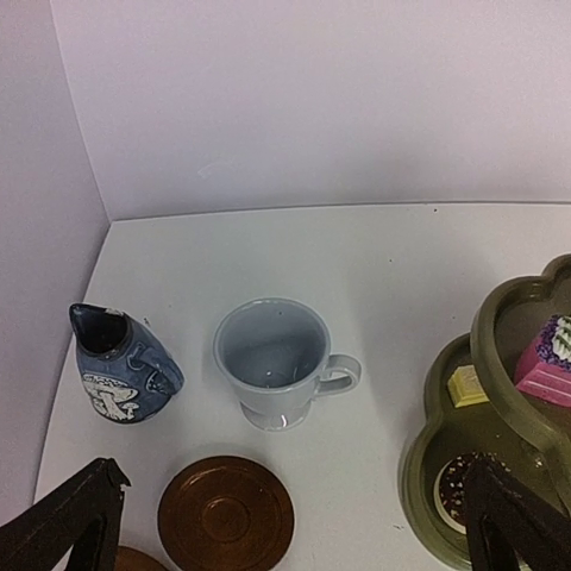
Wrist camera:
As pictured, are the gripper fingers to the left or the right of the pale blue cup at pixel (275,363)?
Right

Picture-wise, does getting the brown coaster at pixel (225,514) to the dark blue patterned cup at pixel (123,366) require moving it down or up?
Up

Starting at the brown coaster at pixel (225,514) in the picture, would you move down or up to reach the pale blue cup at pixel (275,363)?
Up

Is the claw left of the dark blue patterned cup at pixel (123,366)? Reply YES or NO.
NO

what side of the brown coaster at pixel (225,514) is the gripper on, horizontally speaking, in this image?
Right

